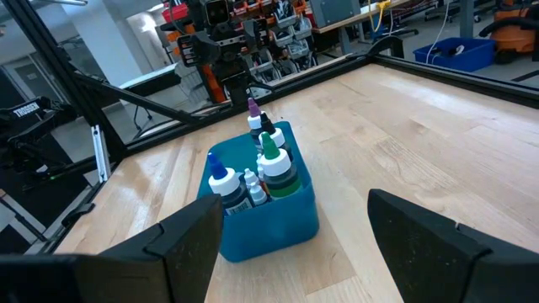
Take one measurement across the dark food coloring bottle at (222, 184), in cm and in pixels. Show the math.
Actual size ≈ 2.8 cm
Opposite edges: (212, 190), (238, 176)
Apparent size = √((238 − 212)² + (190 − 176)²) = 30 px
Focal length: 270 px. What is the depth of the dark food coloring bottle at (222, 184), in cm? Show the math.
Distance = focal length × actual size / apparent size = 270 × 2.8 / 30 = 25.2 cm
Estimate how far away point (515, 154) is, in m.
0.296
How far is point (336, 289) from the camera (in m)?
0.234
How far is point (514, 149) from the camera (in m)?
0.303
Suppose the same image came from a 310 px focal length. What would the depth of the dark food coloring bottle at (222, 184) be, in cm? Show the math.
Distance = focal length × actual size / apparent size = 310 × 2.8 / 30 = 28.9 cm
